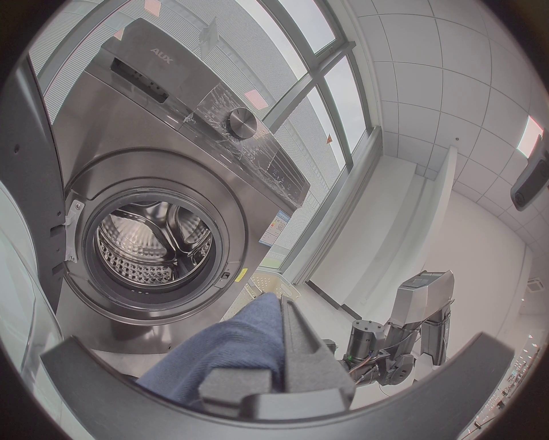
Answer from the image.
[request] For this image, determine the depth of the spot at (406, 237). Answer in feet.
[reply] 6.2
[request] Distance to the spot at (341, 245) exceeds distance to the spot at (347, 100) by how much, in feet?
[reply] 3.0
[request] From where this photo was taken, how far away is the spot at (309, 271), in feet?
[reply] 7.4
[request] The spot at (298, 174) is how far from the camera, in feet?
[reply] 1.3
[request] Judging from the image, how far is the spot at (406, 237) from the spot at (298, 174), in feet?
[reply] 8.5
